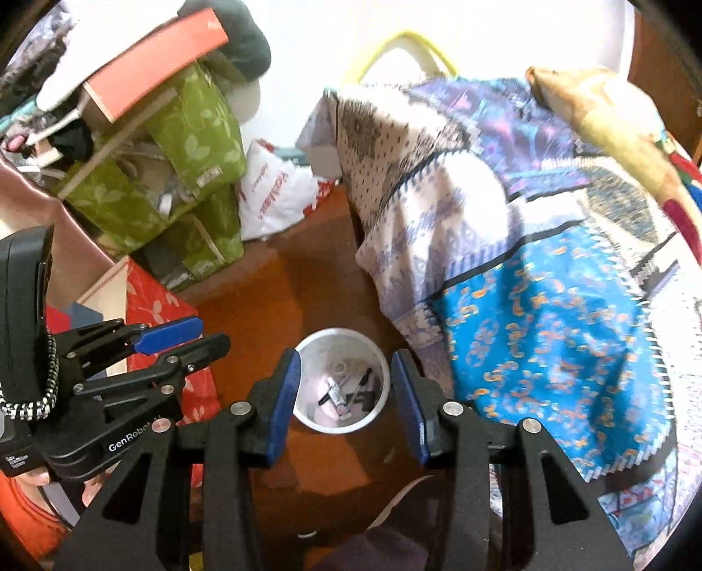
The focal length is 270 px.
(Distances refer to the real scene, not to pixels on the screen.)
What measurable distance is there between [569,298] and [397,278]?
18.6 centimetres

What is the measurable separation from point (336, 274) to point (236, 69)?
2.330 ft

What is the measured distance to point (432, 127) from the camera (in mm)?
226

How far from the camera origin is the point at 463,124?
0.225m

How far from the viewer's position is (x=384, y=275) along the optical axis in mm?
315

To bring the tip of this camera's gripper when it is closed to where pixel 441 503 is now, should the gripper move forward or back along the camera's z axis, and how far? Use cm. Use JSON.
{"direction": "back", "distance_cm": 8.1}

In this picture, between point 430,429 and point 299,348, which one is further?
point 299,348

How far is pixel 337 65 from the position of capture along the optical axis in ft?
2.375

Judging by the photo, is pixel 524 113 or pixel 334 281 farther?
pixel 334 281

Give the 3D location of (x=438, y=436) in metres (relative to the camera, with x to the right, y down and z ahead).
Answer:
(0.028, 0.043, 0.068)

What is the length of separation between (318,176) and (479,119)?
395 mm

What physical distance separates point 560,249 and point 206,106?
23.72 inches

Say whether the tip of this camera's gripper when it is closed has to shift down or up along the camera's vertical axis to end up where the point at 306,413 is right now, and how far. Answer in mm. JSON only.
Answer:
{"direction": "down", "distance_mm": 210}

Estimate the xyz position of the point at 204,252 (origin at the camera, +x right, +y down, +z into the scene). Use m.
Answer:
(-0.434, -0.120, 0.762)

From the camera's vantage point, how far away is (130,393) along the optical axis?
0.317 ft

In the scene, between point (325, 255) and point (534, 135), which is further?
point (325, 255)

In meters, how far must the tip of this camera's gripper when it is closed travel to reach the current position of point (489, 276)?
0.170

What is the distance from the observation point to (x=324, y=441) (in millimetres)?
568

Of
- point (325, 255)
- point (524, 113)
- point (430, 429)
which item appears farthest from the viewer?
point (325, 255)

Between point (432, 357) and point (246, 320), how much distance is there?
1.967ft

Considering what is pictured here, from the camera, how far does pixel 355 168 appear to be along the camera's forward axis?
0.380 meters

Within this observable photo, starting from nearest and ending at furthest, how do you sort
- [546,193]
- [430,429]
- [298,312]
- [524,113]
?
[430,429]
[546,193]
[524,113]
[298,312]

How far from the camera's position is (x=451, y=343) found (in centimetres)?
24.1

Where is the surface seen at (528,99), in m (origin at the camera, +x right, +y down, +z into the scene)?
(0.397, -0.411, 0.365)

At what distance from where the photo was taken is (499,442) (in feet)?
0.209

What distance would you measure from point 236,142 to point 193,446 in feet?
2.009

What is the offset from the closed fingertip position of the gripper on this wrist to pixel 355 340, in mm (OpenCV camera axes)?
(21, 54, 362)
